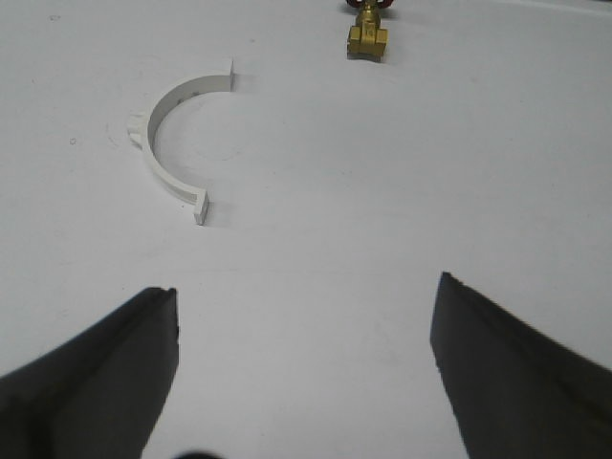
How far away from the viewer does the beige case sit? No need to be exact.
No beige case in view, so I can't say.
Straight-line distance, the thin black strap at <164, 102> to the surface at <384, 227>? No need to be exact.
I don't see the thin black strap anywhere in the frame.
How far back from the lens is the brass valve? No need to be exact.
The camera is separated from the brass valve by 44 cm.
Depth reading at the surface at <491, 331>? No need to be exact.
The range from the camera to the surface at <491, 331> is 9 cm.
